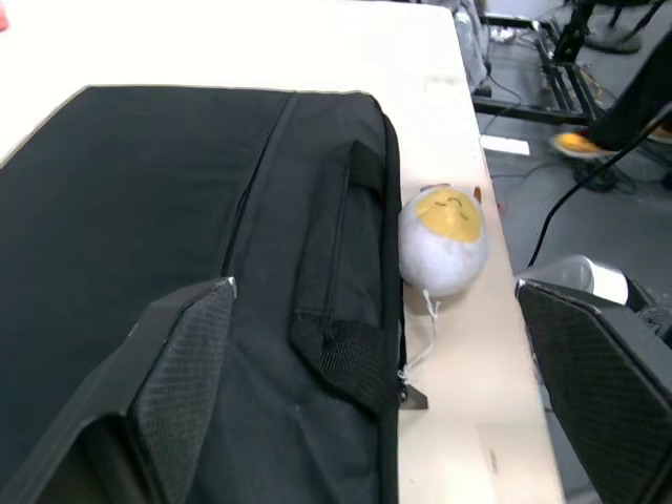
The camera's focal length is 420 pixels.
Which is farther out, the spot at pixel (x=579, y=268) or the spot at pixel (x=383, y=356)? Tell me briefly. The spot at pixel (x=579, y=268).
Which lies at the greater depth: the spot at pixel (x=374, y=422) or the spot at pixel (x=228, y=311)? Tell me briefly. The spot at pixel (x=374, y=422) is further away.
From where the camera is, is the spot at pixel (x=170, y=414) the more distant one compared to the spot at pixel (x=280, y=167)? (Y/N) N
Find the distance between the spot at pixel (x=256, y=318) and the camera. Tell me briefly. Maybe 8.8 in.
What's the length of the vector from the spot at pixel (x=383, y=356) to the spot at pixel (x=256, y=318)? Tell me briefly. They're about 2.8 in apart.
